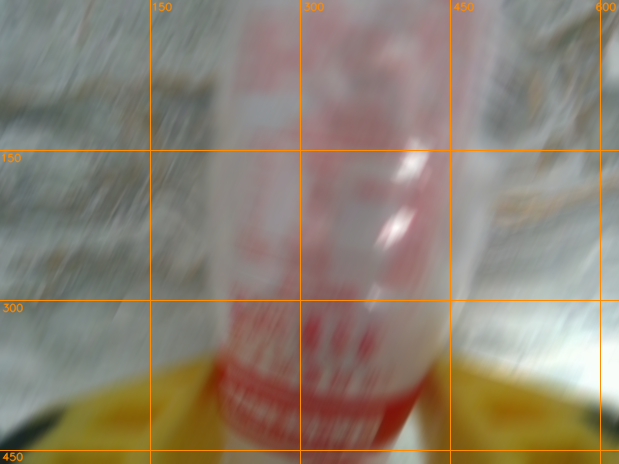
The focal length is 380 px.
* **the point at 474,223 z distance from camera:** 4 in
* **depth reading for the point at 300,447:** 3 in
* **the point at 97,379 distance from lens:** 5 in
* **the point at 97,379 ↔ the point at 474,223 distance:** 5 in
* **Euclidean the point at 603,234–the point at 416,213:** 2 in
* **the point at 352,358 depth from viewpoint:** 3 in
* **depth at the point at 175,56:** 4 in
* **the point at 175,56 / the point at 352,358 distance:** 4 in
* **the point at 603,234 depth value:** 4 in
